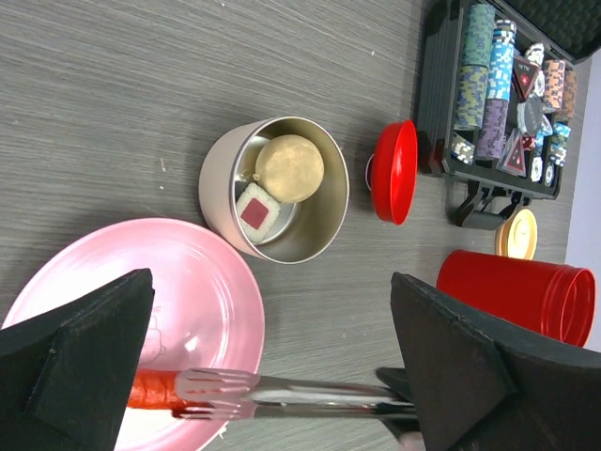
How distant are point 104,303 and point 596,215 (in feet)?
3.217

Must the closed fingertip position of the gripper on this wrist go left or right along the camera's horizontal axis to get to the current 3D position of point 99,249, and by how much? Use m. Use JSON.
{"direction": "left", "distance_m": 0.127}

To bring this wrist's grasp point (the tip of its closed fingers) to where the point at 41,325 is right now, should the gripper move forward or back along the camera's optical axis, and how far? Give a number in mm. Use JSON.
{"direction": "back", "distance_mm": 62}

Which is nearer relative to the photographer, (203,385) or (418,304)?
(418,304)

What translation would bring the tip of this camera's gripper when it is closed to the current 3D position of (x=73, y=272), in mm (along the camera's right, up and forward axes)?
(-141, -12, 113)

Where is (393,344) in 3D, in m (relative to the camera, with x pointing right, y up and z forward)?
(0.118, -0.151, 0.522)

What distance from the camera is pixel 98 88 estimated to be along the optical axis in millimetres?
279

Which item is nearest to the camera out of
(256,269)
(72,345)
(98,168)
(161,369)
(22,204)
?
(72,345)

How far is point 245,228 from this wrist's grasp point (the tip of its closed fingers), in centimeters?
18.7

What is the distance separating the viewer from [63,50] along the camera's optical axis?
263 mm

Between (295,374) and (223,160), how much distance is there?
0.243 meters

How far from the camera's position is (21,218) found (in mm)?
256

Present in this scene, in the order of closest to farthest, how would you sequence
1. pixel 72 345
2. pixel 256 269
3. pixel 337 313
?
pixel 72 345
pixel 256 269
pixel 337 313

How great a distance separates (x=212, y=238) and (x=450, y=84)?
0.326m

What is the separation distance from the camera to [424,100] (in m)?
0.490

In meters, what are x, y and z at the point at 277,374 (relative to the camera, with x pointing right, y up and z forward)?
(-0.024, -0.150, 0.406)

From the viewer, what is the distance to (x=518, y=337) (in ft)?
0.279

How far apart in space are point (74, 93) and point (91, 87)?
0.012 m

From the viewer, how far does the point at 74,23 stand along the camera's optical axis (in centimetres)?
26.6

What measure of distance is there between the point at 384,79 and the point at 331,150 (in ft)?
0.570

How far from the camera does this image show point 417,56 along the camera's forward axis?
0.500m

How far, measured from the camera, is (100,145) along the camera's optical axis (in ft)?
0.930

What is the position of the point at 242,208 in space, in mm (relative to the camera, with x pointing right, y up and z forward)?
(-47, 14, 329)

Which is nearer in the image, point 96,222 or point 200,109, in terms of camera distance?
point 96,222

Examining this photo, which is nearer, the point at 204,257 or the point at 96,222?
the point at 96,222

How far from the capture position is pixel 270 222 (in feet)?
1.141

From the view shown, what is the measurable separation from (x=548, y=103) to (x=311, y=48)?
0.401 m
